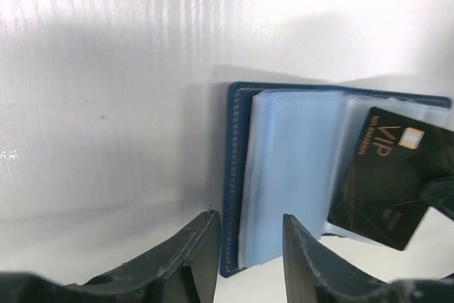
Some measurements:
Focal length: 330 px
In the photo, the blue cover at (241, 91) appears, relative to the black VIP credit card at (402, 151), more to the left.
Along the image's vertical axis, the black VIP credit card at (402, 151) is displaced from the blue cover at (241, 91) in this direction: down.
